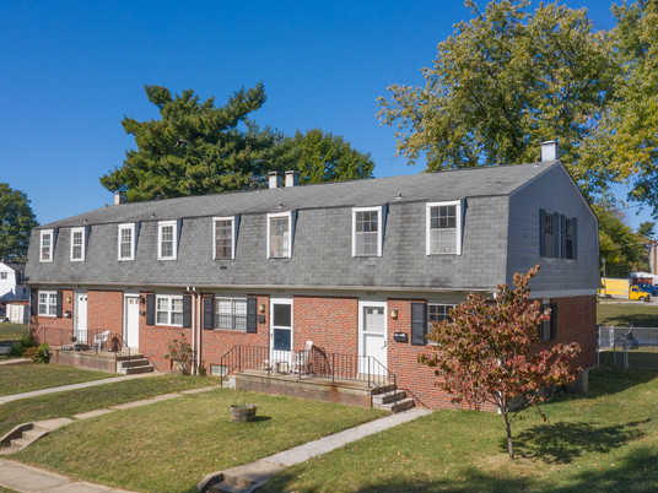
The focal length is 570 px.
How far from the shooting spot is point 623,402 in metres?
15.2

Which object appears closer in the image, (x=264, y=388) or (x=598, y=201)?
(x=264, y=388)

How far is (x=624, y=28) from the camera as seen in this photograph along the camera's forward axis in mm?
32178

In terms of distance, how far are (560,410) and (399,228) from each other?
659 centimetres

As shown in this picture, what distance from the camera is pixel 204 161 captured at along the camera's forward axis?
136 ft

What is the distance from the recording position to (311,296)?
60.5 ft

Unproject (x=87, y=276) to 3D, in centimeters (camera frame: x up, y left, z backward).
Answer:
(-135, 1078, -2507)

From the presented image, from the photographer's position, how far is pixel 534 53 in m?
30.5

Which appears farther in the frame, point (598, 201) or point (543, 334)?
point (598, 201)

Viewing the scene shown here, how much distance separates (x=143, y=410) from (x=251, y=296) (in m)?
5.65

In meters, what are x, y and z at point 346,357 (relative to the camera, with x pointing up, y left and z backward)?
(-3.46, -0.55, -17.55)

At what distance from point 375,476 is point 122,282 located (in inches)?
649

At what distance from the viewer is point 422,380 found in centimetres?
1608

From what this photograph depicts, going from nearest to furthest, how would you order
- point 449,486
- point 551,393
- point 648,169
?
point 449,486 → point 551,393 → point 648,169

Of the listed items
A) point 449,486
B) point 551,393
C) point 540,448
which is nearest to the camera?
point 449,486

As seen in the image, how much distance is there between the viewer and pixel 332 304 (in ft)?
59.0

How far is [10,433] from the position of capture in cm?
1425

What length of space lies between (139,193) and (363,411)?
33.6 m

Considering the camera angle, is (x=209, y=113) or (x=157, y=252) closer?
(x=157, y=252)

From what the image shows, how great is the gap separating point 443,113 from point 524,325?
24.2 m

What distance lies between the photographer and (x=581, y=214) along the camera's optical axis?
2086 centimetres

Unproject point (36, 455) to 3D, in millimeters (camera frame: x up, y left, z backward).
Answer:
(-4904, 6860, -13077)

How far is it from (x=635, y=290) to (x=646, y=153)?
4198cm
